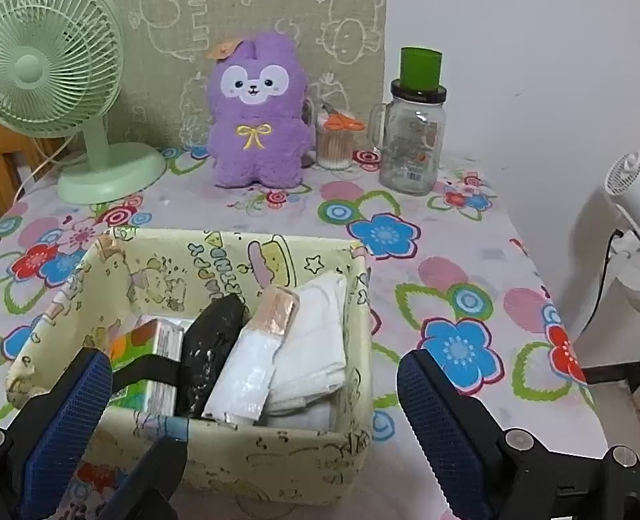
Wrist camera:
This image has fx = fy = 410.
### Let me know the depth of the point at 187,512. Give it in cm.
The depth is 21.6 cm.

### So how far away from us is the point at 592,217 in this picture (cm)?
About 71.7 cm.

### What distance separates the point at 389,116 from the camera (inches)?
19.4 in from the camera.

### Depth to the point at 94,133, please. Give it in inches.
It's 19.5 in away.

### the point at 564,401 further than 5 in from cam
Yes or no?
yes

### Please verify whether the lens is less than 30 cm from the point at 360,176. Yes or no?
no

